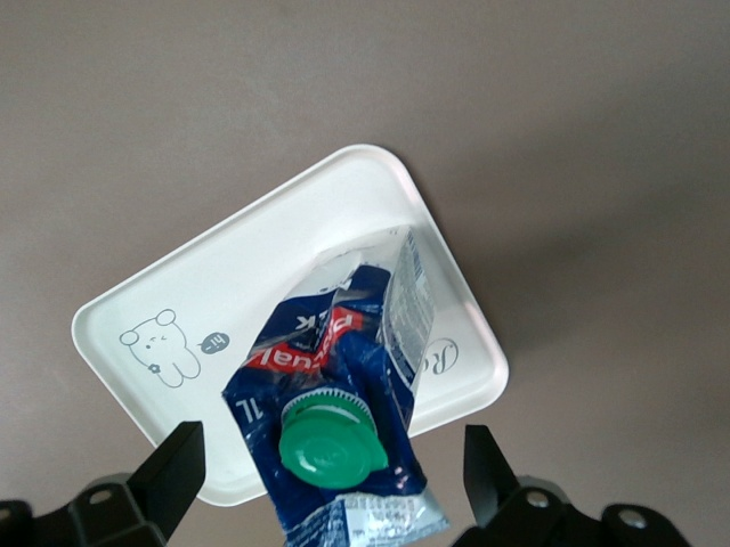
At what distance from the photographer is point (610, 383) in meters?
0.334

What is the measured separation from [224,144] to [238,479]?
0.955 ft

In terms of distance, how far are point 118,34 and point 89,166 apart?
0.312ft

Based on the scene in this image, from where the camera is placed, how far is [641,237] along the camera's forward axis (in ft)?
0.979

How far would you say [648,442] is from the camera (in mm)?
346

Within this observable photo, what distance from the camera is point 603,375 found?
0.333 metres

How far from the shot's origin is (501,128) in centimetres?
28.7

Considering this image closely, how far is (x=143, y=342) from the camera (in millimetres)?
361

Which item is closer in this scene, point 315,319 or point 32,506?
point 315,319

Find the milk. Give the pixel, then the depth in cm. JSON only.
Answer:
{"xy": [342, 388], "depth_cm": 13.8}

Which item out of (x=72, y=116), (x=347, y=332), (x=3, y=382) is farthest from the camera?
(x=3, y=382)

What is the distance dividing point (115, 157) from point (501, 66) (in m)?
0.276

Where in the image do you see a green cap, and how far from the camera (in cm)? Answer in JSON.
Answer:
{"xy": [329, 448], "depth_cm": 13.3}

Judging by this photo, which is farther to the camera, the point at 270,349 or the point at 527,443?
the point at 527,443

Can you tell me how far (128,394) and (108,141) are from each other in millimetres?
208

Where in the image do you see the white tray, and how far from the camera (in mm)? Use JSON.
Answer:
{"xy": [275, 285], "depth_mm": 334}

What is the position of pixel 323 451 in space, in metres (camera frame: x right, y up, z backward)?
(-0.014, -0.054, -0.133)

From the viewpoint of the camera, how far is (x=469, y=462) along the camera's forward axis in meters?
0.140

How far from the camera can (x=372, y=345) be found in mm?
145

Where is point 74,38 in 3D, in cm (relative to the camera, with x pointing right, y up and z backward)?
(-20.0, 16.2, -29.8)
